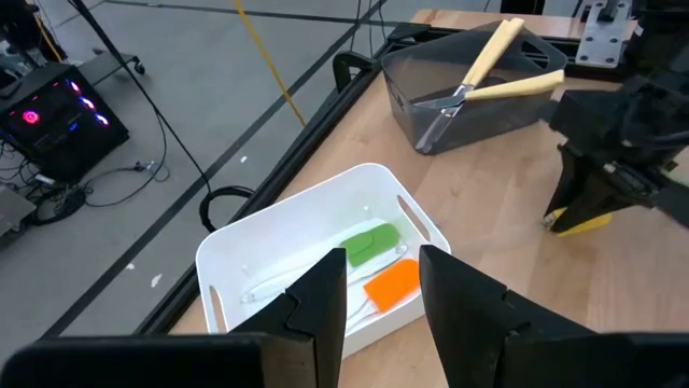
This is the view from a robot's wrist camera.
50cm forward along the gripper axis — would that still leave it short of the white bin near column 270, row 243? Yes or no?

No

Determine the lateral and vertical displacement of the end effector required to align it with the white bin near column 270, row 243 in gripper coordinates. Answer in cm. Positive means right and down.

[-8.9, 11.1]

